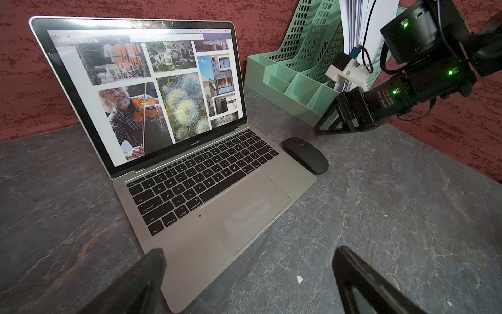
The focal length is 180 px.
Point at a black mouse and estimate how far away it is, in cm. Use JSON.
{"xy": [306, 154], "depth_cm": 40.3}
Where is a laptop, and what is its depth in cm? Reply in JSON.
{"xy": [206, 182], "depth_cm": 31.5}
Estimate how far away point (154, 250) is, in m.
0.089
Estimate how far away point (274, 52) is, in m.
0.653
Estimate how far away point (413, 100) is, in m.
0.271
